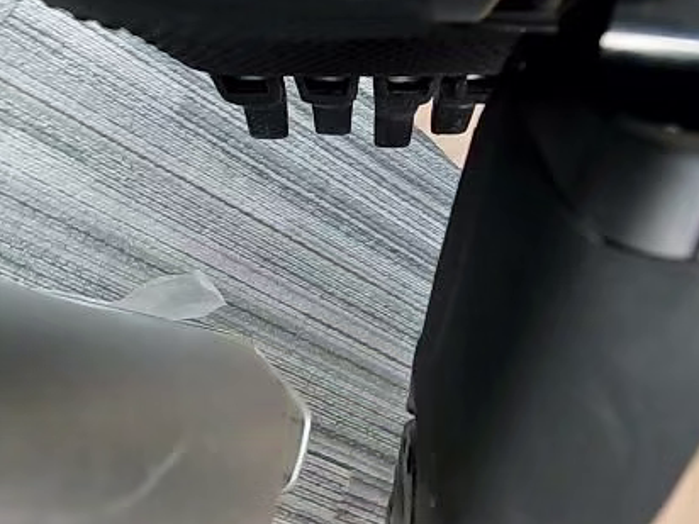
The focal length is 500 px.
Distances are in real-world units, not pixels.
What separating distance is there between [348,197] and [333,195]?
0.018 meters

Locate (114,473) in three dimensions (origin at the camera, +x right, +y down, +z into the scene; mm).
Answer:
(-46, 41, 101)

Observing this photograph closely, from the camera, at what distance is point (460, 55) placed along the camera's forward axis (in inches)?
2.40

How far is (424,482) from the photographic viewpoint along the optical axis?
0.068 metres

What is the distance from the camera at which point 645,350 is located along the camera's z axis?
4.7 centimetres

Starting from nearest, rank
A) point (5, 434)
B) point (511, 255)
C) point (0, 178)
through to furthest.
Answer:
1. point (511, 255)
2. point (5, 434)
3. point (0, 178)

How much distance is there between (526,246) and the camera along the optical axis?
48 mm

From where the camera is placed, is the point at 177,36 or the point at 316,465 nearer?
the point at 177,36

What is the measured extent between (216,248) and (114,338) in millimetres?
388

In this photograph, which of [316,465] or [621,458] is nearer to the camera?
[621,458]

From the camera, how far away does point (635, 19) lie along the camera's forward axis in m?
0.044

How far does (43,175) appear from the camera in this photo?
432mm

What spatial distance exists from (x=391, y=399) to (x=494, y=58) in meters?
0.515

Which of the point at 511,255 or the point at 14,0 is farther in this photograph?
the point at 14,0

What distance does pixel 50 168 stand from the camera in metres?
0.434

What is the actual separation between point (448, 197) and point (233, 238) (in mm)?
261

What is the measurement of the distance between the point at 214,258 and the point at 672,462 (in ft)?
1.517

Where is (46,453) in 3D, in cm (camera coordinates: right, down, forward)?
(-5.5, 3.5, 9.4)

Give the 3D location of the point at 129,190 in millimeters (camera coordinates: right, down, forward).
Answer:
(-199, -65, 459)

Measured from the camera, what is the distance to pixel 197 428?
0.369ft

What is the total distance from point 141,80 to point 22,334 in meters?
0.436

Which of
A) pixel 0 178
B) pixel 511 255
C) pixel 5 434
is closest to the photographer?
pixel 511 255

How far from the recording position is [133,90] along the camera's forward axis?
1.524 feet
